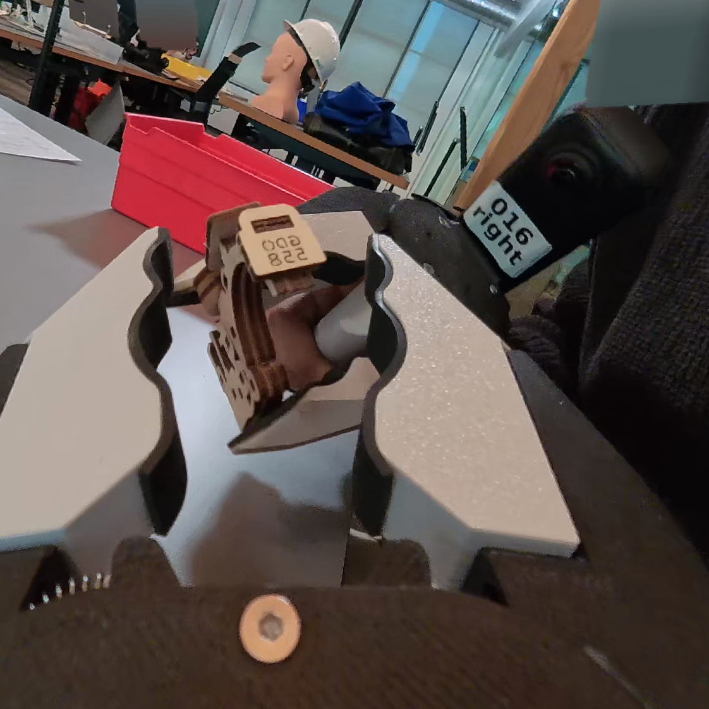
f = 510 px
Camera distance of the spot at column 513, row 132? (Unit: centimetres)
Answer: 271.3
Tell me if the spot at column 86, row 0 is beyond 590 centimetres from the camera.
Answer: No.
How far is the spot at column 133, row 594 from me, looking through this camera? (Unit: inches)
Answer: 2.1
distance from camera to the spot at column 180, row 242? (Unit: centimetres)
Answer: 50.9
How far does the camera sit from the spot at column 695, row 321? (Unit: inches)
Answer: 9.4
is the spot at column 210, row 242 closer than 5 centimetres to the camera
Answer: No.
